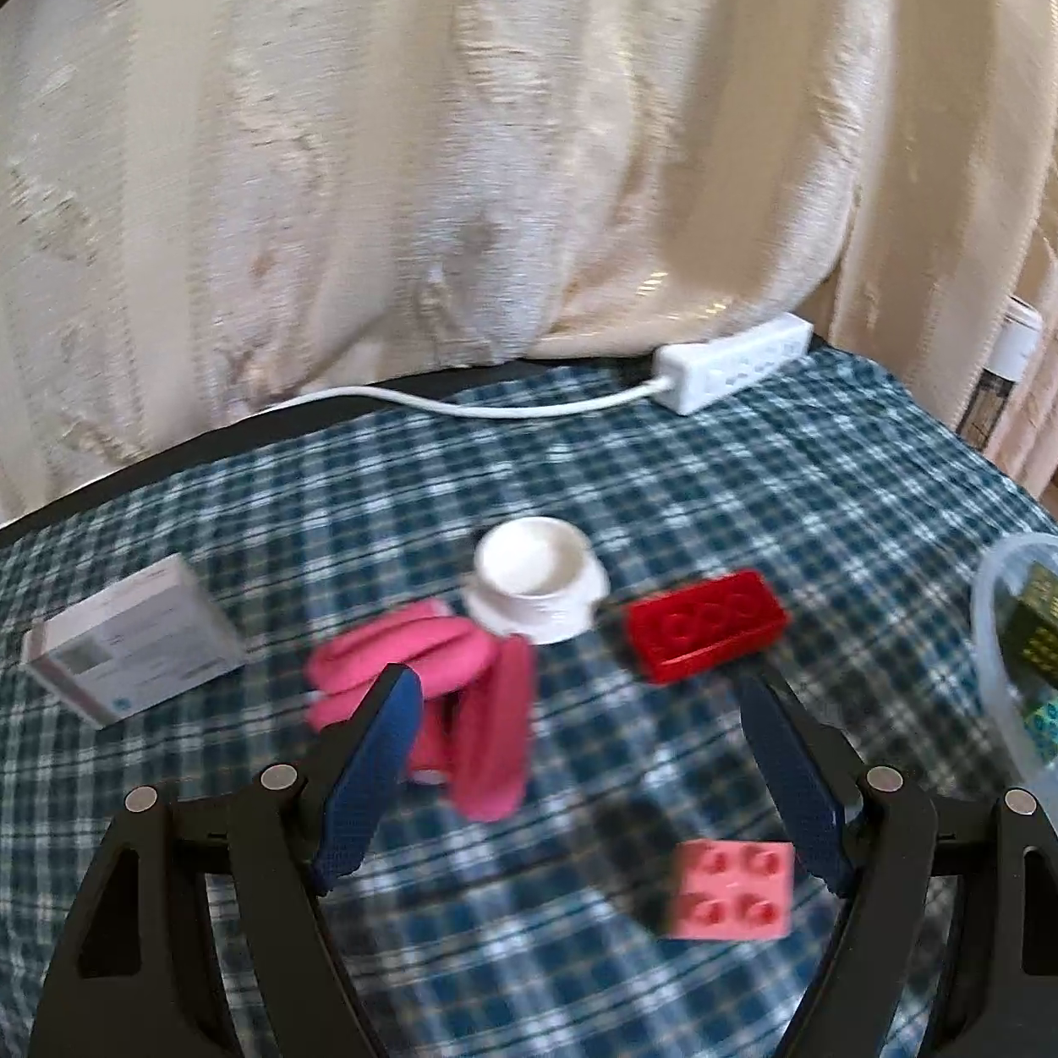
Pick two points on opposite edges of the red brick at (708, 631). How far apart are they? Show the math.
True size ≈ 3.7 cm
Edges: (693, 583), (720, 665)
Size in pixels = √((720 − 693)² + (665 − 583)²) = 86 px
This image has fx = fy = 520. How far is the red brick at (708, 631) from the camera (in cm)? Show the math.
Depth = focal length × true size / size in pixels = 520 × 3.7 / 86 = 22.4 cm
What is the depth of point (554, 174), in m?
0.25
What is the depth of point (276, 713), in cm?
18.7
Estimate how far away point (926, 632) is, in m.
0.23
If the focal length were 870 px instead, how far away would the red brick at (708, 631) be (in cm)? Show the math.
Depth = focal length × true size / size in pixels = 870 × 3.7 / 86 = 37.4 cm
